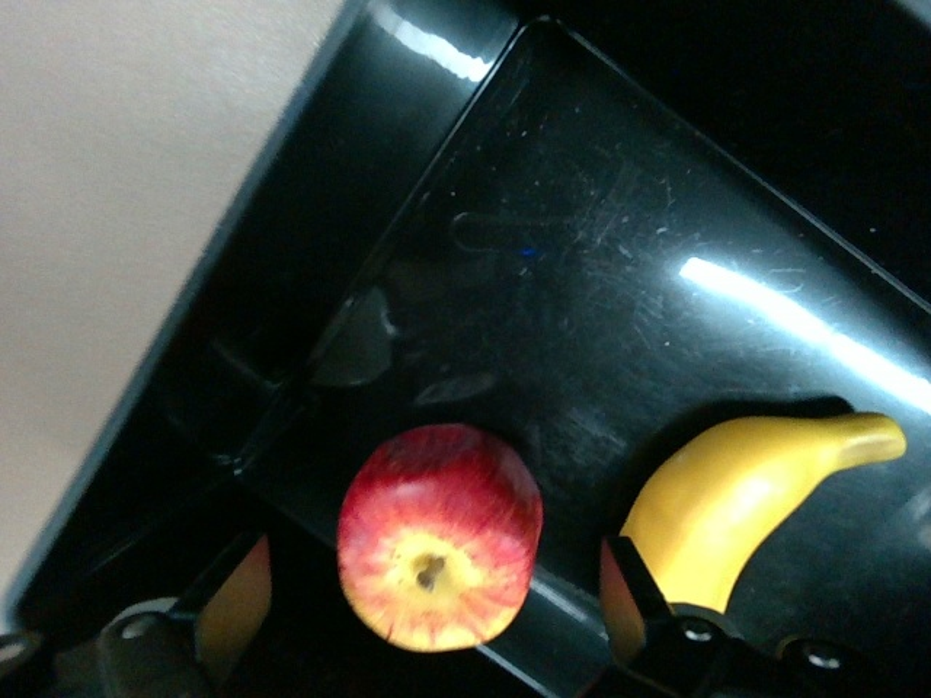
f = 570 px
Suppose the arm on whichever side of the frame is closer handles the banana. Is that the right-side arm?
yes
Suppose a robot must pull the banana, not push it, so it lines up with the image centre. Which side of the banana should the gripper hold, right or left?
left
